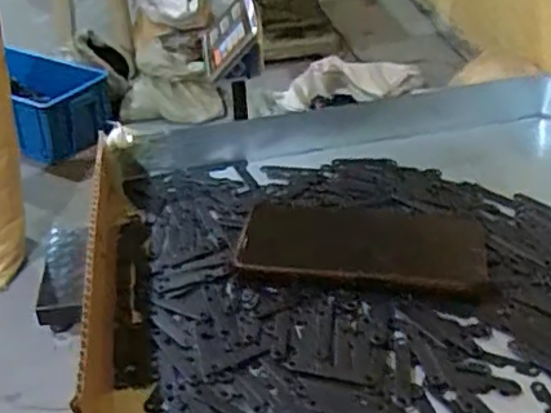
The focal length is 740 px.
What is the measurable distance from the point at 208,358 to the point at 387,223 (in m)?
0.169

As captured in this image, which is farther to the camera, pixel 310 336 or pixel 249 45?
pixel 249 45

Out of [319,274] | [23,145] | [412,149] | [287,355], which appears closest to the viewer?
[287,355]

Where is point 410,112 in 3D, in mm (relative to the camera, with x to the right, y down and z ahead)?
(113, -79, 628)

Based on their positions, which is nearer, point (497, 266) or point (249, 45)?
point (497, 266)

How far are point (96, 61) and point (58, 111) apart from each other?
0.197 metres

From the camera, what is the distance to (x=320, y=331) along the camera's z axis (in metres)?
0.460

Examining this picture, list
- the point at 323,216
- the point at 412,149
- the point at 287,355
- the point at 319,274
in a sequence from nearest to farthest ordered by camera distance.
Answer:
the point at 287,355 → the point at 319,274 → the point at 323,216 → the point at 412,149

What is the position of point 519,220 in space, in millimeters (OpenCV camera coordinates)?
(174, 9, 545)

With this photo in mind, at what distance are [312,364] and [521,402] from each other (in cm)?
11.6

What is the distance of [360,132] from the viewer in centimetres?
63.2

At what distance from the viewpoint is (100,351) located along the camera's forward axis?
45.8 centimetres

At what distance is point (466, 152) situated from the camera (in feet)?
2.058

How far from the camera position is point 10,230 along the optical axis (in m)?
1.798

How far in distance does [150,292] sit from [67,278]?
4.167 ft

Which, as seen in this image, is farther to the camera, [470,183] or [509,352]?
[470,183]

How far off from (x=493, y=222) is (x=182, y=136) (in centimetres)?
25.9

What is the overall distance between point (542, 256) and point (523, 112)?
0.170m

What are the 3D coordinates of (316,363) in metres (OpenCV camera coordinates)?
(0.024, 0.091, 0.442)

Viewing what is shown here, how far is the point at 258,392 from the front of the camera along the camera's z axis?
0.426m

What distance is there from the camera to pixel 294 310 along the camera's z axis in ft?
1.564

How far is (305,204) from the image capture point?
0.570 meters

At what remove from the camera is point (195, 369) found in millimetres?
443
